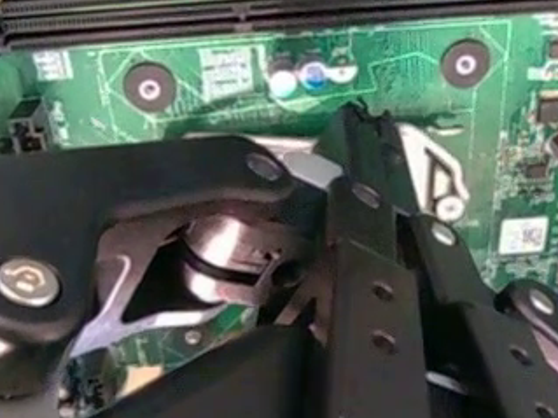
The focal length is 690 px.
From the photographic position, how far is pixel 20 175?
0.287 ft

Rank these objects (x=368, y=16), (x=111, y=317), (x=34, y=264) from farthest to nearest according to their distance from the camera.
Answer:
1. (x=368, y=16)
2. (x=111, y=317)
3. (x=34, y=264)

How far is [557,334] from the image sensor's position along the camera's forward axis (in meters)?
0.110

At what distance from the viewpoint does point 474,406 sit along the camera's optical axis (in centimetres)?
8.7

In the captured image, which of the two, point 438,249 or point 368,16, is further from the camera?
point 368,16

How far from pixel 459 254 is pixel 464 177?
0.059m

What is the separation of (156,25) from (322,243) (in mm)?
72

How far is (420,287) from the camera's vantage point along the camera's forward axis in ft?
0.370

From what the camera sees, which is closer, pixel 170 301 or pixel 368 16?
pixel 170 301

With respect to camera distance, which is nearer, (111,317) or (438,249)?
(111,317)

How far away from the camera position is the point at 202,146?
0.380 feet

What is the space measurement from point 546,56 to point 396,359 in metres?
0.113

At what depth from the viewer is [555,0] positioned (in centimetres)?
15.2

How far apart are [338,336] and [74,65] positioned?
0.356 feet

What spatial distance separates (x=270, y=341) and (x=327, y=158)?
2.86 inches

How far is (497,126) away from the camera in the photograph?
174mm

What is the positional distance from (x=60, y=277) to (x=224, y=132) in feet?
0.325

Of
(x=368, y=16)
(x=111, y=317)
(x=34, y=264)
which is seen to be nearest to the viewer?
(x=34, y=264)

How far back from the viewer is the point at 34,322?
69 millimetres

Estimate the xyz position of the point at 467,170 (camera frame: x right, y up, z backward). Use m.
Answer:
(0.050, 0.010, -0.179)

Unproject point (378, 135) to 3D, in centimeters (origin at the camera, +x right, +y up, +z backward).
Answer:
(2.2, 1.7, -15.5)

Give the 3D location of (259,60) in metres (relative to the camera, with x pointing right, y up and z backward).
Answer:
(-0.004, 0.035, -0.163)

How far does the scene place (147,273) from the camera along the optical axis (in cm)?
11.1
